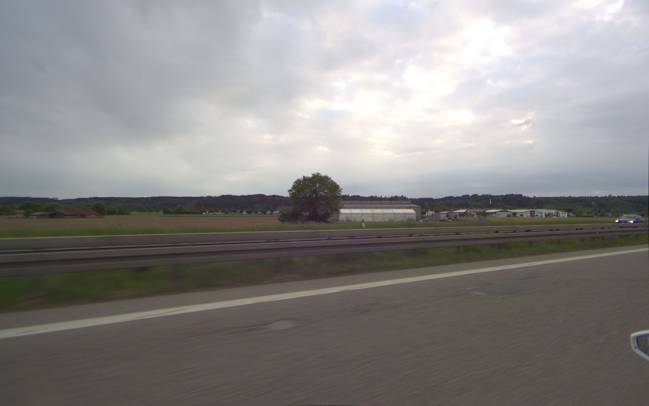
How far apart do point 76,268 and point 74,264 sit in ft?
0.24

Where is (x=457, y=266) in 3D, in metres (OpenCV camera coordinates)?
(3.39, 1.51, 8.67)

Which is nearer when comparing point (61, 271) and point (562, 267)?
point (61, 271)

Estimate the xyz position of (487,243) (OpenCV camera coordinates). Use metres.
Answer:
(5.06, 1.16, 10.49)

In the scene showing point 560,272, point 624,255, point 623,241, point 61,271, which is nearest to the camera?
point 61,271

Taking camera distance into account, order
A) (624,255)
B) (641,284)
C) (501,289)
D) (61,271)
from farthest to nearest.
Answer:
1. (624,255)
2. (641,284)
3. (501,289)
4. (61,271)

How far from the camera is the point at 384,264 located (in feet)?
26.3

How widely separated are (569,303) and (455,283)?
1847 mm

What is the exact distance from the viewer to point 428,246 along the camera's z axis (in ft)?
29.9

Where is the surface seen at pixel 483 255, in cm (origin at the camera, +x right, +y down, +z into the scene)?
(481, 147, 1021)

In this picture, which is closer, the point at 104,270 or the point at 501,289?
the point at 104,270

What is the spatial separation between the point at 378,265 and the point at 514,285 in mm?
2822

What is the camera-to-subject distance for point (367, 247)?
808 centimetres

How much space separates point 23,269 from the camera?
16.0 ft

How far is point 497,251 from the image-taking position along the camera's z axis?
1087cm

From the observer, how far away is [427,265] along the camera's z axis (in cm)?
844

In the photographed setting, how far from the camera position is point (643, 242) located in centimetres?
1579

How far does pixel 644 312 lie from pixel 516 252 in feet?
19.8

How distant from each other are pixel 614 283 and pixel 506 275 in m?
2.03

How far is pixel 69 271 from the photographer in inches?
202

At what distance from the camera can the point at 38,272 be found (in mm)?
4922

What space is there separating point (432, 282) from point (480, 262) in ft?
10.5

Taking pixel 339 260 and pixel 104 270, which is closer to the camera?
pixel 104 270
